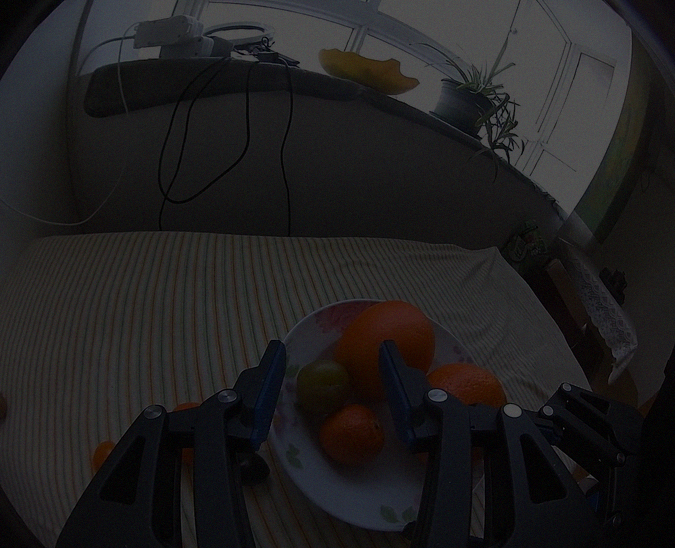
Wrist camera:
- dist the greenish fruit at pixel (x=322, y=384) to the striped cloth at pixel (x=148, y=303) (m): 0.159
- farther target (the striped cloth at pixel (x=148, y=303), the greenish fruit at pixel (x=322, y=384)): striped cloth
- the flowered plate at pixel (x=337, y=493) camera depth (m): 0.105
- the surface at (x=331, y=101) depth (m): 0.321
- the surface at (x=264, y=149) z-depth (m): 0.341
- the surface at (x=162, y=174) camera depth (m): 0.290
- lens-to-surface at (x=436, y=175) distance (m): 0.478
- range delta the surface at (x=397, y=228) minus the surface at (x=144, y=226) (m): 0.224
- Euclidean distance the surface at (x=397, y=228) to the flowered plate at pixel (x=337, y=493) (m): 0.523
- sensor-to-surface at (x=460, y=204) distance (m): 0.561
